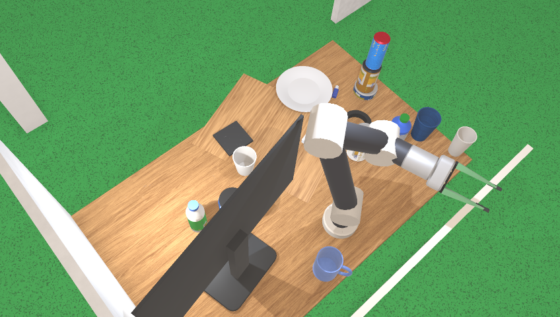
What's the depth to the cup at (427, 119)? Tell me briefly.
It's 1.62 meters away.
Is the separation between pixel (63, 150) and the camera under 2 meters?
No.
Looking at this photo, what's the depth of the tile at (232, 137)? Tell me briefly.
That's 1.60 meters.
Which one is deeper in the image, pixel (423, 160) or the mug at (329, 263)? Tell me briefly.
That's the mug at (329, 263).
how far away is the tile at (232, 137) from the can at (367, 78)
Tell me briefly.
Somewhere around 0.50 meters.
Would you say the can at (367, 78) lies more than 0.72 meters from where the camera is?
Yes.
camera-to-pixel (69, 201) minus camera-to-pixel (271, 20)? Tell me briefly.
Close to -0.61 meters.
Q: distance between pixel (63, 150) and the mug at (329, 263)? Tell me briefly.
~1.59 meters
